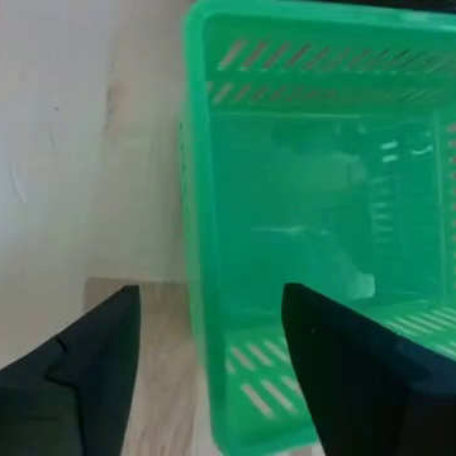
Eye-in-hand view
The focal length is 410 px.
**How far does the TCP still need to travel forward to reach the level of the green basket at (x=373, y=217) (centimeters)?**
Around 6.3 centimeters forward.

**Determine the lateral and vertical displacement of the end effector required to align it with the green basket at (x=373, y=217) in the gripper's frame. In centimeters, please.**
7.1 centimeters right and 0.4 centimeters up.

